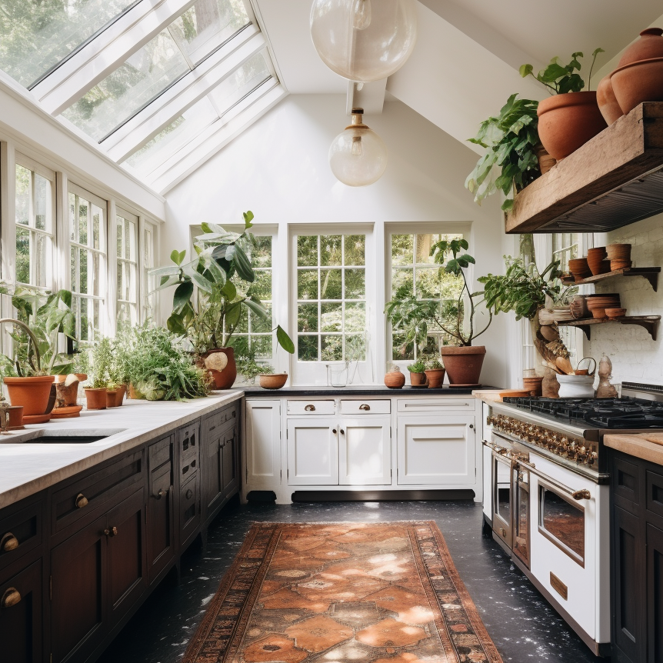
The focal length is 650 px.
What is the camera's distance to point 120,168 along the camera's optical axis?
4545 mm

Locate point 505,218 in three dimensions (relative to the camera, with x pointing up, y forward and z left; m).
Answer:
(0.65, 3.71, -1.00)

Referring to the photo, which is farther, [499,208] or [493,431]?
[499,208]

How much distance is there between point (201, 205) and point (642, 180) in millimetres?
3987

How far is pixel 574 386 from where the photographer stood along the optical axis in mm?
3340

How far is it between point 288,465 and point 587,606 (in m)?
3.01

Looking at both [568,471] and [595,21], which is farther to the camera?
[595,21]

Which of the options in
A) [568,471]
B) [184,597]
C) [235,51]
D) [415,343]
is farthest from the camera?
[415,343]

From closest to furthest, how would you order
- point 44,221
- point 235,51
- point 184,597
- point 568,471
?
1. point 568,471
2. point 184,597
3. point 44,221
4. point 235,51

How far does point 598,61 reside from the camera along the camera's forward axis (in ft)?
11.5

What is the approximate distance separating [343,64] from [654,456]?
1686 millimetres

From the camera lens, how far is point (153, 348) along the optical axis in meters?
4.28

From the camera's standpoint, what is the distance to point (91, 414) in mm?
3334

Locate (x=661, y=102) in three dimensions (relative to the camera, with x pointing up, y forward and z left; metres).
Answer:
(0.72, 2.02, -1.04)

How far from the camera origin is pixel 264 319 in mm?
5641

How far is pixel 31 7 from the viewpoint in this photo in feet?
9.82

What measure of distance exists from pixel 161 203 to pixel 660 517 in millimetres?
4702

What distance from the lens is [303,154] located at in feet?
18.5

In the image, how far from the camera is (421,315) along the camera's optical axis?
525cm

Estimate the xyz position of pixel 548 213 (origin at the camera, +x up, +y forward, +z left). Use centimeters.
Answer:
(57, 311, -105)

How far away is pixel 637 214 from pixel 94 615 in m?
2.92

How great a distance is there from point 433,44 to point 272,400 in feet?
9.03

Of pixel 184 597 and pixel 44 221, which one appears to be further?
pixel 44 221
